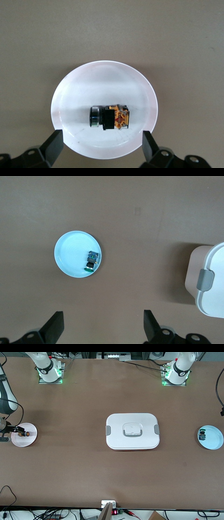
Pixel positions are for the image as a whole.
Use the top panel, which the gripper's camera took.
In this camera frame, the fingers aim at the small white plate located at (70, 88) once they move up.
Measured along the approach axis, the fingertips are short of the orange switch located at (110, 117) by 6 cm.
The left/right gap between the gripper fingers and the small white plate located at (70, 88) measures 6 cm left.
